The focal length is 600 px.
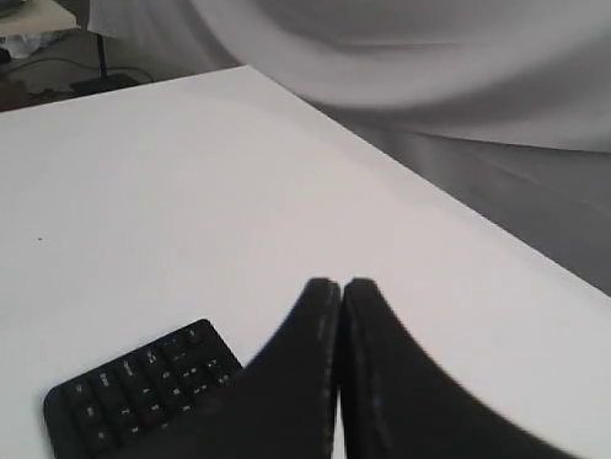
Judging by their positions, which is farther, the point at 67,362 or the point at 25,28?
the point at 25,28

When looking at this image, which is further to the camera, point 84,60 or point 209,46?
point 84,60

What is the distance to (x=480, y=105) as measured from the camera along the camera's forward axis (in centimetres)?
86.8

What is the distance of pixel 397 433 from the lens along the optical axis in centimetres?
6.4

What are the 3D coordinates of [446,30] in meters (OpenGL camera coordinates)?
(0.202, 0.284, -0.840)

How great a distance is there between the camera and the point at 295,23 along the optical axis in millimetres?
1011

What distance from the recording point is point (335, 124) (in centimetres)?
91.3

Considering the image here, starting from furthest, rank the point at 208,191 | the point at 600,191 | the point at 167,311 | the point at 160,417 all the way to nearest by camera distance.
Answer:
the point at 600,191 > the point at 208,191 > the point at 167,311 > the point at 160,417

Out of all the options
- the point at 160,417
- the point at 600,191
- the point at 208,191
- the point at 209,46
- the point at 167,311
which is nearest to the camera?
the point at 160,417

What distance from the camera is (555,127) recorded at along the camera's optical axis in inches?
33.07

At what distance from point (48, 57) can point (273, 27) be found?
2116 millimetres

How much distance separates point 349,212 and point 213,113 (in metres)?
0.308

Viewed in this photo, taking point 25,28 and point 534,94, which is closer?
point 534,94

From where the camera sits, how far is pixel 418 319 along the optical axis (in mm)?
593

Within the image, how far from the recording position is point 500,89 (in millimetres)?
836

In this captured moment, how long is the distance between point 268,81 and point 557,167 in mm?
492

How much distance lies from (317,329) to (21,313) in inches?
21.80

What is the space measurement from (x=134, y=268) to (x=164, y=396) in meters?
0.181

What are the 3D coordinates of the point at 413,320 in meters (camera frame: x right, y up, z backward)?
(0.105, -0.088, -0.592)

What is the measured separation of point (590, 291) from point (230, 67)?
2.717 ft

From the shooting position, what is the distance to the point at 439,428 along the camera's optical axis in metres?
0.066

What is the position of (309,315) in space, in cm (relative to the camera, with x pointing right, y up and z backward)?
(0.1, -1.4, -9.9)

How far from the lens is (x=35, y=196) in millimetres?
724
